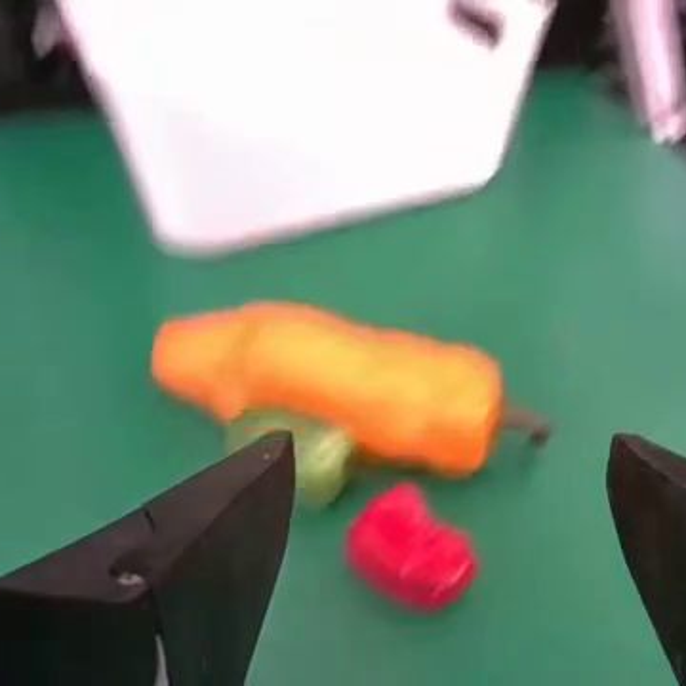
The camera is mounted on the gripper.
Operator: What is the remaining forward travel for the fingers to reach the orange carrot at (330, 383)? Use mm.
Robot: 76 millimeters
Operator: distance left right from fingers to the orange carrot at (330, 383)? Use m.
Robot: Left by 0.032 meters
